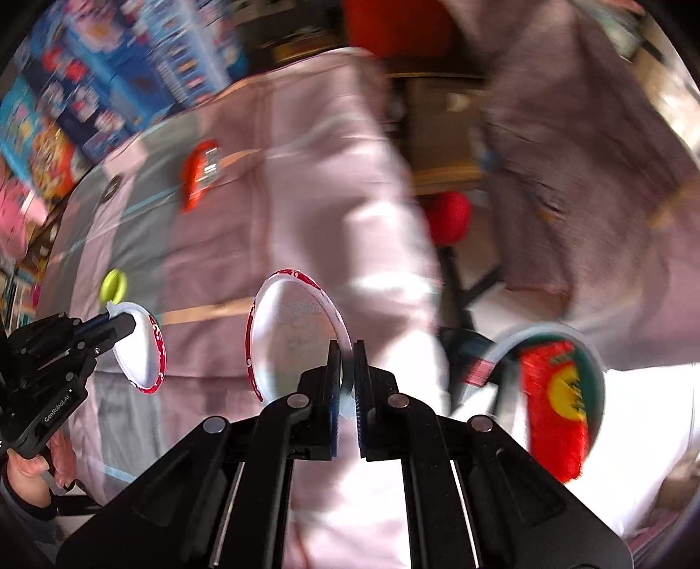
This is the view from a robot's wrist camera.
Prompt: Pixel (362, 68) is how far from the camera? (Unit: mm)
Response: The camera is 307 mm from pixel (362, 68).

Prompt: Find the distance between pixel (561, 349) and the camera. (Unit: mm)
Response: Around 258 mm.

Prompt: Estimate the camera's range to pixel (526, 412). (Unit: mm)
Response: Its depth is about 252 mm.

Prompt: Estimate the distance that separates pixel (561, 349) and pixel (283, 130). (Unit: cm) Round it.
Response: 47 cm or so.

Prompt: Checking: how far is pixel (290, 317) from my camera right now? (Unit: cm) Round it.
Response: 14 cm.

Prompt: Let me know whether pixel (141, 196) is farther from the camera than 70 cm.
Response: No.

